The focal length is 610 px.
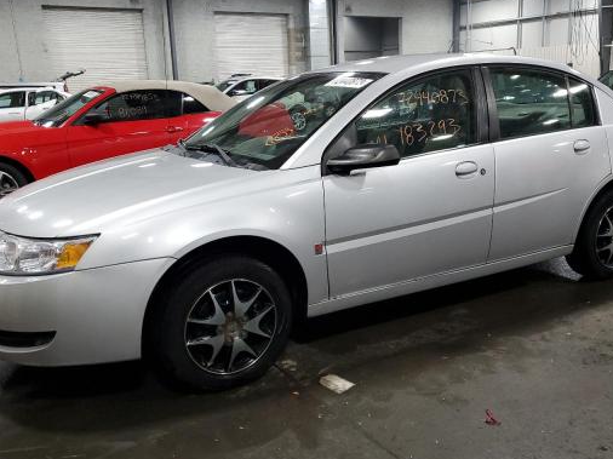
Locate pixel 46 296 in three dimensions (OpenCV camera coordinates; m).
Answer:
(-1.05, 0.27, 2.50)

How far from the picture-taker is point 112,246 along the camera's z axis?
2.53m

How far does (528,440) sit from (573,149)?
1.95m

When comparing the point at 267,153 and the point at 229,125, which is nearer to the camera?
the point at 267,153

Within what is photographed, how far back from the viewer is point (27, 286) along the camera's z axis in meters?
2.51

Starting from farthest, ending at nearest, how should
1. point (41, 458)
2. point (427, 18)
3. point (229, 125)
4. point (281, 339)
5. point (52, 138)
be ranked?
point (427, 18), point (52, 138), point (229, 125), point (281, 339), point (41, 458)

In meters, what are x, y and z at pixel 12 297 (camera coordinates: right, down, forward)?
(-1.19, 0.28, 2.53)

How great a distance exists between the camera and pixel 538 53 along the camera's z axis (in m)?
20.3

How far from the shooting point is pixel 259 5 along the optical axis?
61.4ft

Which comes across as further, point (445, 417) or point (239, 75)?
point (239, 75)

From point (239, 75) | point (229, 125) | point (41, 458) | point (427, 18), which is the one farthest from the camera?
point (427, 18)

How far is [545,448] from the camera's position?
2.37 metres

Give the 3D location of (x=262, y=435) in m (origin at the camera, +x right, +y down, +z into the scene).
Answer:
(-0.18, 0.86, 2.55)

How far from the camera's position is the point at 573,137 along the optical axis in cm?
366

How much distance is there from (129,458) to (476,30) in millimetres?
23097

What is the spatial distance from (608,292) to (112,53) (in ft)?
51.9

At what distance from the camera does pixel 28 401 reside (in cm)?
290

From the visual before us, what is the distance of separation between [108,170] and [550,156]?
2.53 m

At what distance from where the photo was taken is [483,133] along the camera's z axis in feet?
11.1

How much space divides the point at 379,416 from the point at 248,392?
2.09ft

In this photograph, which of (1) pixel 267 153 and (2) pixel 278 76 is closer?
(1) pixel 267 153

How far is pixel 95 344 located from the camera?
2.59 m

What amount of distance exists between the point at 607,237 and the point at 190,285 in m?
2.84
